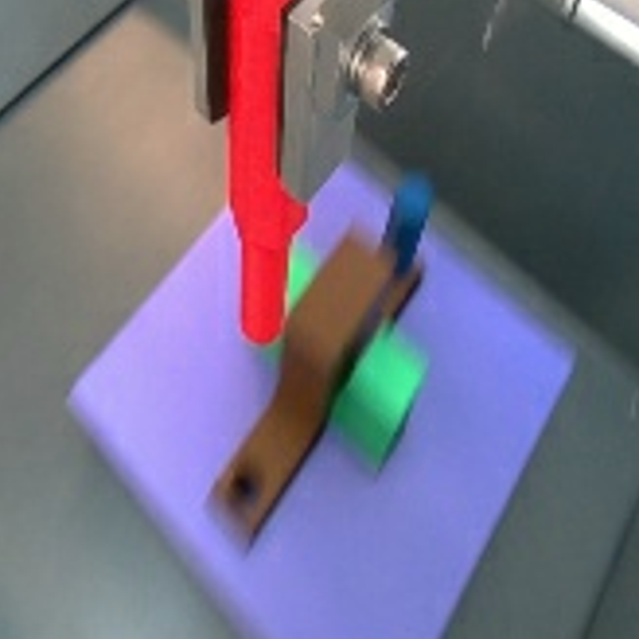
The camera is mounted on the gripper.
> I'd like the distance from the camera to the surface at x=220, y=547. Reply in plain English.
From where the picture was taken, the surface at x=220, y=547 is about 34.6 centimeters away.
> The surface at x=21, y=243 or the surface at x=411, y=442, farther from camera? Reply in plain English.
Between the surface at x=411, y=442 and the surface at x=21, y=243, the one that lies farther from the camera is the surface at x=21, y=243.
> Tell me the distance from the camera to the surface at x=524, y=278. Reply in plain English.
In camera coordinates, the surface at x=524, y=278 has a depth of 50.1 centimeters.
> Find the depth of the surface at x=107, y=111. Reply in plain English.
The distance from the camera to the surface at x=107, y=111 is 51.9 centimeters.
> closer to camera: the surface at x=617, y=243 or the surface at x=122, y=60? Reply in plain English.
In the comparison between the surface at x=617, y=243 and the surface at x=122, y=60, the closer to the camera is the surface at x=617, y=243.
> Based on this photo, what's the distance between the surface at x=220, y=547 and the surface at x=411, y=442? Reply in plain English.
From the surface at x=220, y=547 to the surface at x=411, y=442 it is 12.3 centimeters.
